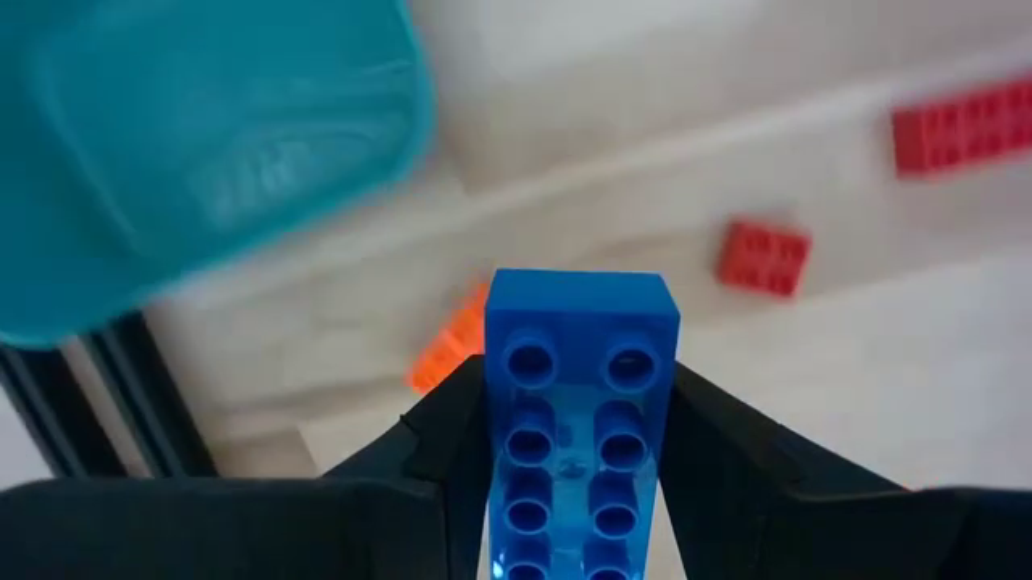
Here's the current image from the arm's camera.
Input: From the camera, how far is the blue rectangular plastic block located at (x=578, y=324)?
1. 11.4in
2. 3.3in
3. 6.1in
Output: 2.
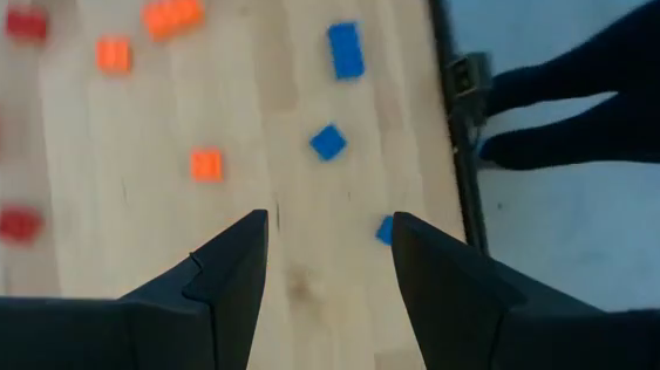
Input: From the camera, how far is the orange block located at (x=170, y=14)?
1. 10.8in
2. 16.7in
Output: 2.
